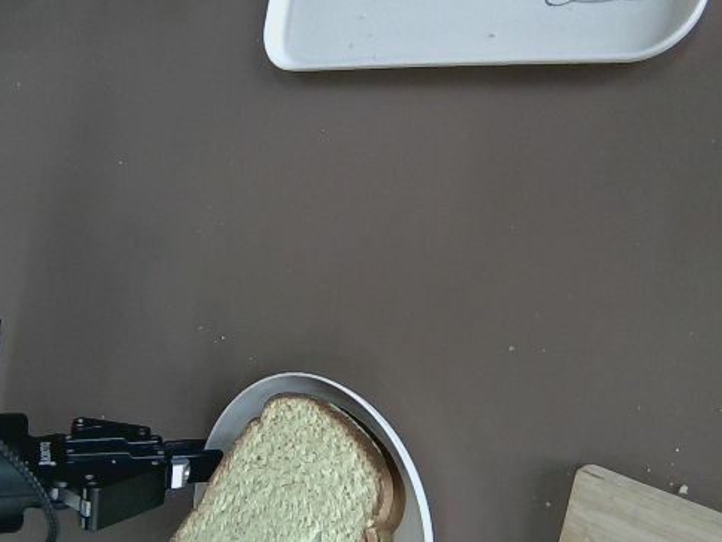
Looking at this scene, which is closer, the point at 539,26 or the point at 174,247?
the point at 539,26

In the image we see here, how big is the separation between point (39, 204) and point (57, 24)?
0.196 meters

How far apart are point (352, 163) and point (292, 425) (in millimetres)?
181

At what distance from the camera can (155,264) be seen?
0.601 m

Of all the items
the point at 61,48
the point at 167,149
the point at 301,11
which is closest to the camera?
the point at 301,11

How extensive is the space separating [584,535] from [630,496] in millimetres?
31

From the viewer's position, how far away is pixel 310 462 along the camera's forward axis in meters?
0.412

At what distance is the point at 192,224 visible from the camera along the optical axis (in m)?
0.574

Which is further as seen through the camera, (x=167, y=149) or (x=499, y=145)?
(x=167, y=149)

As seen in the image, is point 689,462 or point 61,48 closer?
point 689,462

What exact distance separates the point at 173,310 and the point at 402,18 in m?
0.299

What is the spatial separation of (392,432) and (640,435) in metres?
0.138

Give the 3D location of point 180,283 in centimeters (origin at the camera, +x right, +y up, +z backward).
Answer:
(-15.1, -1.1, -57.7)

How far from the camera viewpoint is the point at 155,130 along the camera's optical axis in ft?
2.031

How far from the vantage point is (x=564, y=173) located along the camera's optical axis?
0.381 m

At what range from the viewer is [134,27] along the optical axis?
0.654 metres

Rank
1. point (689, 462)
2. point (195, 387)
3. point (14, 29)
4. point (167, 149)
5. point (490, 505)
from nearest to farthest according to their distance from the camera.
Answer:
1. point (689, 462)
2. point (490, 505)
3. point (195, 387)
4. point (167, 149)
5. point (14, 29)

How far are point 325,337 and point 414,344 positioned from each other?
0.242ft

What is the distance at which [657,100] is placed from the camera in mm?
354

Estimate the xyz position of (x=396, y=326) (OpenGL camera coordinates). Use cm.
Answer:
(2.3, -3.6, -43.9)

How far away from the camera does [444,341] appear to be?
0.417 m

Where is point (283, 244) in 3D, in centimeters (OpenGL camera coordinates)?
(-5.7, 1.9, -50.7)

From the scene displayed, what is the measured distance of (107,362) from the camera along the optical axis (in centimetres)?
63.2
